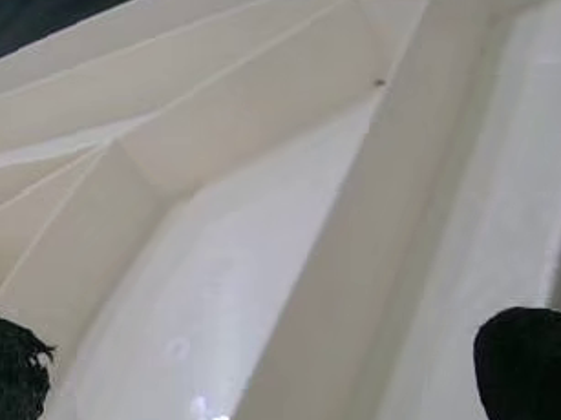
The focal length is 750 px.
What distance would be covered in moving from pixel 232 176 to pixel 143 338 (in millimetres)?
58

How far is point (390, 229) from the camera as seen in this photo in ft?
0.522

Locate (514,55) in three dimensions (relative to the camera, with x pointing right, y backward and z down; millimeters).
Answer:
(56, -193, -37)

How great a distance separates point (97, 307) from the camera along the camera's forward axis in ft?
0.677

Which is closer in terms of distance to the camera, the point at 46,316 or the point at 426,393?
the point at 426,393

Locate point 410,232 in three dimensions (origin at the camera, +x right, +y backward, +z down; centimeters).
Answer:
(2.7, -16.4, 0.5)

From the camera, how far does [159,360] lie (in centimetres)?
18.5

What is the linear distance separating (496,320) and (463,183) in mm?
76

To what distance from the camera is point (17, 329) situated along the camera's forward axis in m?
0.097

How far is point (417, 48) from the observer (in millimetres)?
181

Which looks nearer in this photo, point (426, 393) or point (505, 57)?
point (426, 393)

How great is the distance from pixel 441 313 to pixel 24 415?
0.085 meters

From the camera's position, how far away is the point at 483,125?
18.1 centimetres

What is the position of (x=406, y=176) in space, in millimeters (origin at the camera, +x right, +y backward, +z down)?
(27, -167, -7)

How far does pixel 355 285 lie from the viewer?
148mm

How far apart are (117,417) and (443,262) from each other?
8.5 centimetres

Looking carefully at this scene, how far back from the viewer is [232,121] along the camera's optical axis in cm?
21.8

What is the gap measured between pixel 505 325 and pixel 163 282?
0.414 ft

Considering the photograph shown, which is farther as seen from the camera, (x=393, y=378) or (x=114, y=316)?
(x=114, y=316)

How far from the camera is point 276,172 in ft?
0.710
